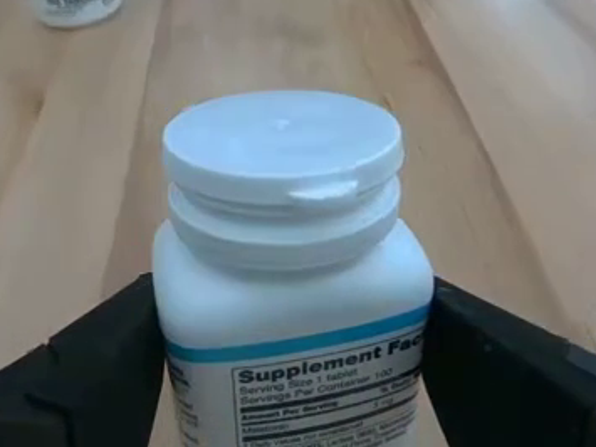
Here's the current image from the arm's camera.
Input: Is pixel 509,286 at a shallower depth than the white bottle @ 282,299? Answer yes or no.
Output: no
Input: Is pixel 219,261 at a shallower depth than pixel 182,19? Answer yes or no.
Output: yes
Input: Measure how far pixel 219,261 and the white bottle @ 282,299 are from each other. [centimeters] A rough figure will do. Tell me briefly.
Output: Estimated: 1 centimeter.
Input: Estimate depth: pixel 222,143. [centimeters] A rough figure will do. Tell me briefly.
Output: Approximately 8 centimeters.
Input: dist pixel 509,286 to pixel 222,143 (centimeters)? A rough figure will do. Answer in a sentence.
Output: I'd say 12 centimeters.
